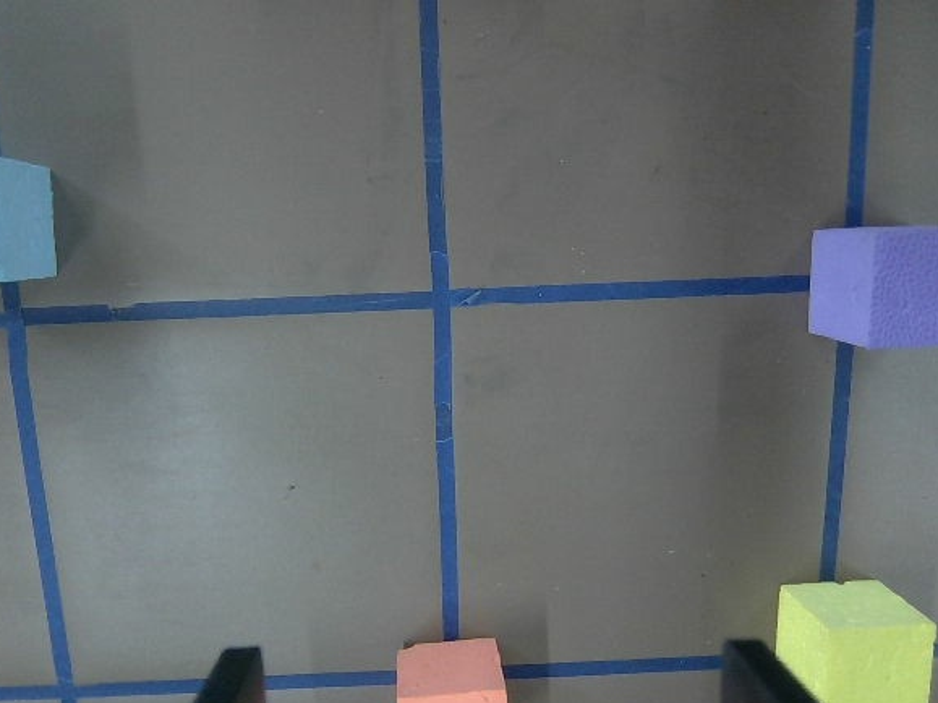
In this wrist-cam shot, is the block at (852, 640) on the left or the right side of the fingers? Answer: From what I can see, right.
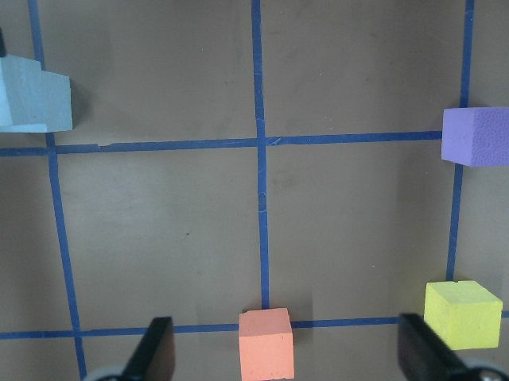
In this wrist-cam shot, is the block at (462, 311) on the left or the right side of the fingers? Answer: From what I can see, right.
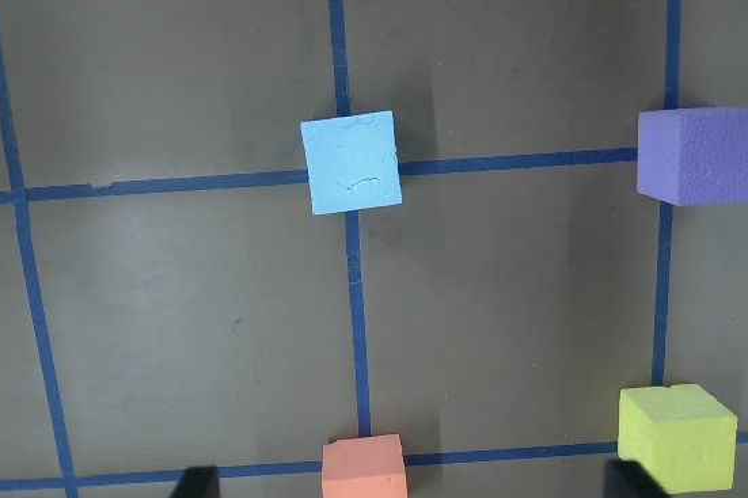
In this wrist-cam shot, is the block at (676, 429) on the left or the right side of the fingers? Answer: From what I can see, right.
